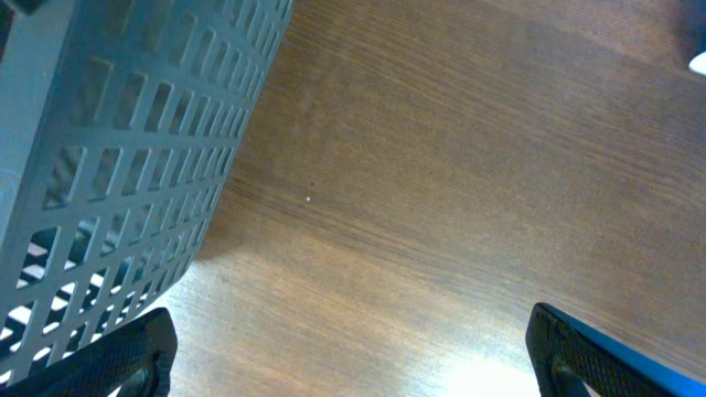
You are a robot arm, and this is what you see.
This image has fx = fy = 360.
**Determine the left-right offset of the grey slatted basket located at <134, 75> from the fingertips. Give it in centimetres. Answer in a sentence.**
With respect to the gripper tips, the lateral displacement of the grey slatted basket located at <134, 75> is 9.5 cm to the left.

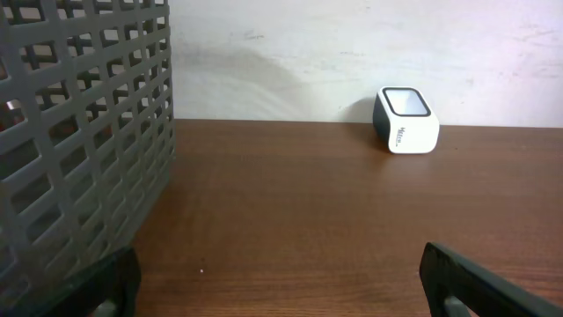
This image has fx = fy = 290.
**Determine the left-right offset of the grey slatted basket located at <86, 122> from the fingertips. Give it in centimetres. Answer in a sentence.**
With respect to the gripper tips, the lateral displacement of the grey slatted basket located at <86, 122> is 13.6 cm to the left.

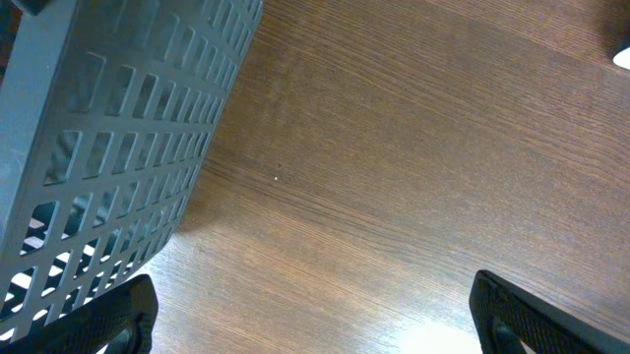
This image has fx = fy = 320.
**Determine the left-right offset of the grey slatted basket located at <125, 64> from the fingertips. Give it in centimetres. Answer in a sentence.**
With respect to the gripper tips, the lateral displacement of the grey slatted basket located at <125, 64> is 9.3 cm to the left.

